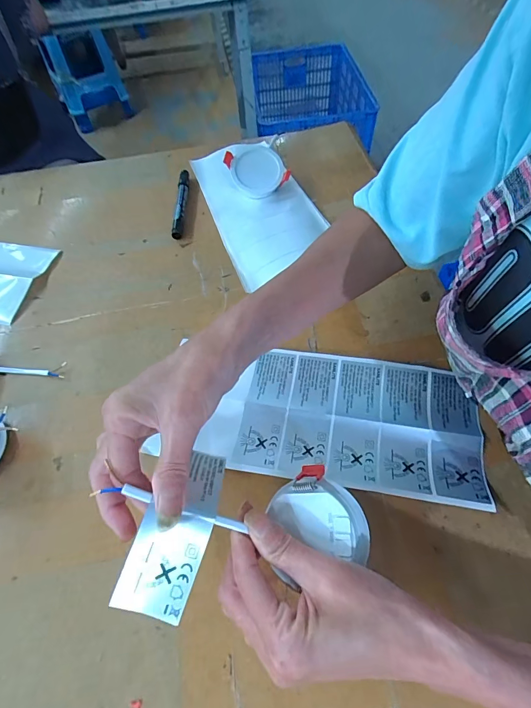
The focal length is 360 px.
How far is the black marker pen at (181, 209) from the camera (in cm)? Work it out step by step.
Edges: (185, 169), (176, 240)
Real size parallel to the image plane ≈ 10.1 cm
Apparent size = √((185 - 176)² + (240 - 169)²) = 72 px
Distance from the camera = focal length · real size / apparent size = 360 · 10.1 / 72 = 50.5 cm
